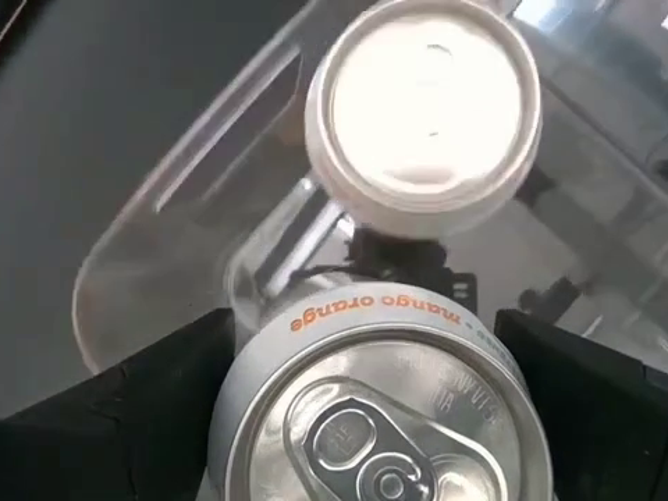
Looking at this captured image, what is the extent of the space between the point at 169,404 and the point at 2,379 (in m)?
0.248

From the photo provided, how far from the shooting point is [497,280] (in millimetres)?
225

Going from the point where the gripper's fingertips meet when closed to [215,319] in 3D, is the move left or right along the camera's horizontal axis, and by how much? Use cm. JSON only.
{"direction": "left", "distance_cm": 3.5}

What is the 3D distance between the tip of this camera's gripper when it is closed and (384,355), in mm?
34

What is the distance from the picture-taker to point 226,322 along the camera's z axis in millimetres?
98

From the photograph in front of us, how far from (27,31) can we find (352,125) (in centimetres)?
23.9

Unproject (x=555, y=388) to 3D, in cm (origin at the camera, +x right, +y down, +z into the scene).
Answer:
(4.2, 2.6, 8.5)

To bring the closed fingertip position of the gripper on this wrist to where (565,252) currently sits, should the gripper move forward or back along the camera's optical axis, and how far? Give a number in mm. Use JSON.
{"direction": "forward", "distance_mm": 112}

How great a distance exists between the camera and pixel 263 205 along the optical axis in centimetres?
23.6

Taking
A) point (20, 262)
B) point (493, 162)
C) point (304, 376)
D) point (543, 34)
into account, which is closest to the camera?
point (304, 376)

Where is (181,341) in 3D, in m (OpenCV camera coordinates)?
(-0.029, 0.017, 0.085)

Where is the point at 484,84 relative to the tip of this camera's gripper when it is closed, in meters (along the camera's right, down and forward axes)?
(0.028, -0.062, 0.004)

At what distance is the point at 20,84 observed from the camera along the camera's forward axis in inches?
9.84

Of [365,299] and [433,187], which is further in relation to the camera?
[433,187]

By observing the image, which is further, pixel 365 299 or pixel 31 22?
pixel 31 22

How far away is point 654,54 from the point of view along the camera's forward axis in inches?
8.58

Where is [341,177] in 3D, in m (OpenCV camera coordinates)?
(0.002, -0.019, 0.117)

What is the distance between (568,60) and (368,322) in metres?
0.211

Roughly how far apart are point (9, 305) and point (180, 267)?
10.4 cm

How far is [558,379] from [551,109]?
0.180 m

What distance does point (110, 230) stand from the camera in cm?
24.5

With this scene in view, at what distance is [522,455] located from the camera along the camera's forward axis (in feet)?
0.254

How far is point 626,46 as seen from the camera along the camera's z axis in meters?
0.219

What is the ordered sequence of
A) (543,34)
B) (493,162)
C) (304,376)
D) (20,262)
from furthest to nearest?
(20,262) > (543,34) > (493,162) > (304,376)

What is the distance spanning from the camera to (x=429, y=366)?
7.6cm

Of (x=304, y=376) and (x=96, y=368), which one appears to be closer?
(x=304, y=376)

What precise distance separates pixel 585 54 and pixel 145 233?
0.242 meters
